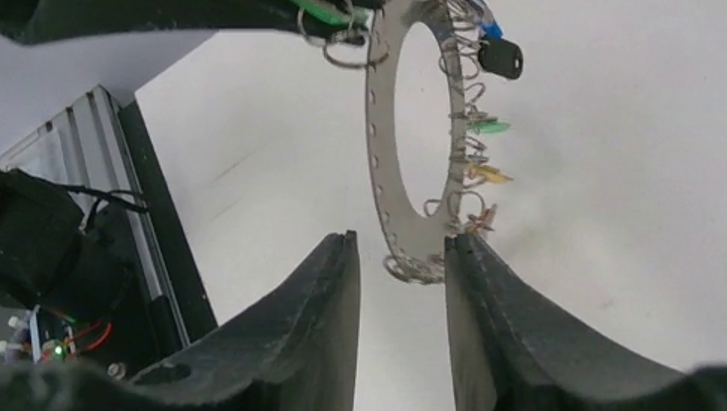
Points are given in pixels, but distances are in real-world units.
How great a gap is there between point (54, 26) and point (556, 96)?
40.3cm

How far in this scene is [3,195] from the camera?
0.474 m

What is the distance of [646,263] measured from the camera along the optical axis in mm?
384

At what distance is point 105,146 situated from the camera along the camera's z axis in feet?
2.326

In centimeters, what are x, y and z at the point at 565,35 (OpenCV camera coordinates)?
(16.3, -13.9, 50.6)

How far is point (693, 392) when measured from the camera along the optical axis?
0.104 ft

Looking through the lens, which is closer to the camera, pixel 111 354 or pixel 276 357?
pixel 276 357

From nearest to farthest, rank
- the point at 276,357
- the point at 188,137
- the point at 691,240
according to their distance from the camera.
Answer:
the point at 276,357, the point at 691,240, the point at 188,137

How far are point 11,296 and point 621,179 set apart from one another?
1.437 feet

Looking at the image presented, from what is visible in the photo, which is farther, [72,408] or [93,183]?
[93,183]

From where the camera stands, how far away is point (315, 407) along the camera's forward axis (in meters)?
0.086

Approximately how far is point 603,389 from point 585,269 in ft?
1.166

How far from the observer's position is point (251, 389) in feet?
0.218

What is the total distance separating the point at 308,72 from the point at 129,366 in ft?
0.987

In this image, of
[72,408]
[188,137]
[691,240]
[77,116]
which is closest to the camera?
[72,408]

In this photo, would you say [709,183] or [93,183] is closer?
[709,183]

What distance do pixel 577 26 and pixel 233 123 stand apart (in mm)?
331

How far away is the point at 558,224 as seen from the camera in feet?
1.391

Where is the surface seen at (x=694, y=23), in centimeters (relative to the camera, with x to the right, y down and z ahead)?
(24.6, -13.6, 45.6)

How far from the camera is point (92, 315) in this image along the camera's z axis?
1.777ft

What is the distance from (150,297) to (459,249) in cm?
46.8

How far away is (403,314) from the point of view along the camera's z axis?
437 mm

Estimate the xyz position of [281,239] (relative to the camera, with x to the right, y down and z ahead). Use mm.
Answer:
(-67, 25, 522)
